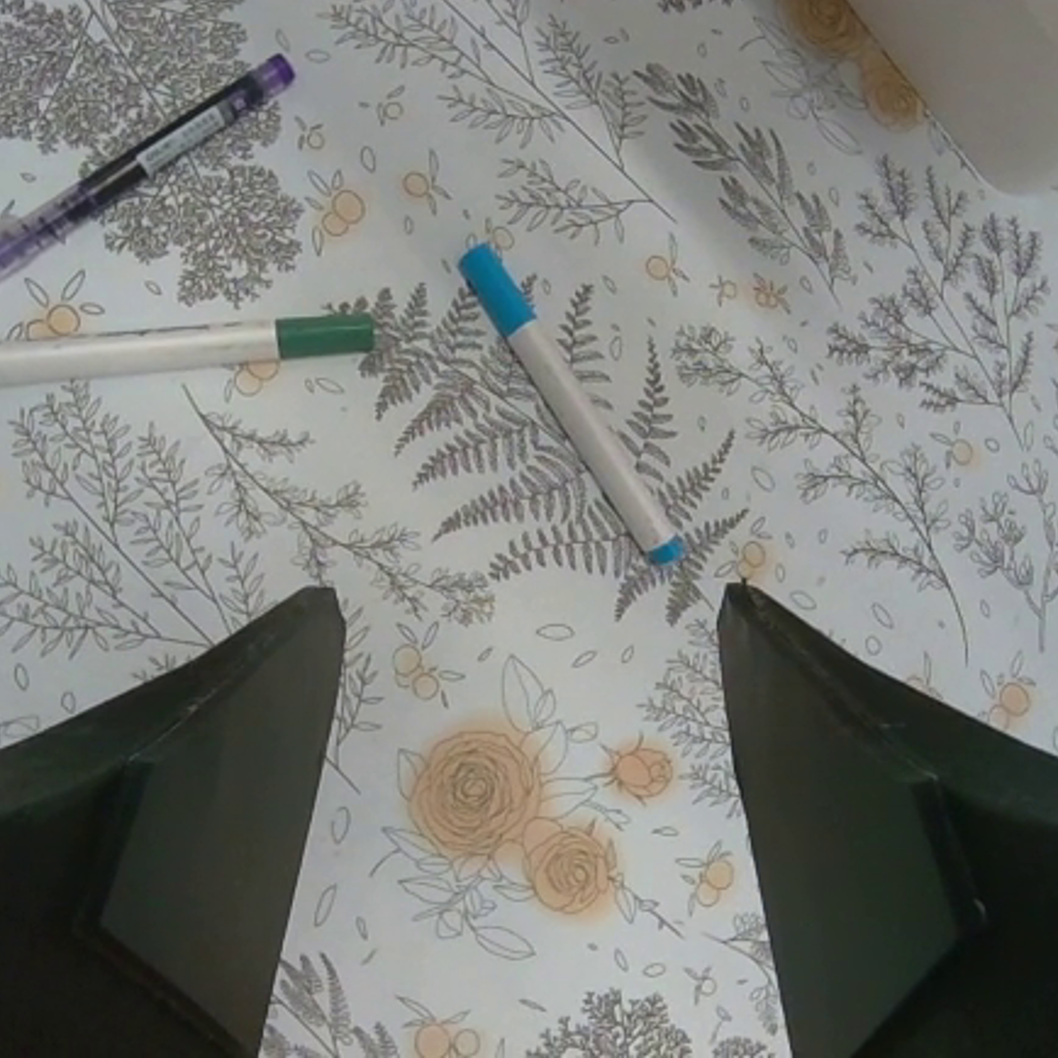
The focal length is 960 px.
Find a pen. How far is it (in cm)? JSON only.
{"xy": [598, 447], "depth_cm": 31.9}
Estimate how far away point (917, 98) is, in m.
0.367
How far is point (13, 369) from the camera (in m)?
0.282
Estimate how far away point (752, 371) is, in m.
0.342
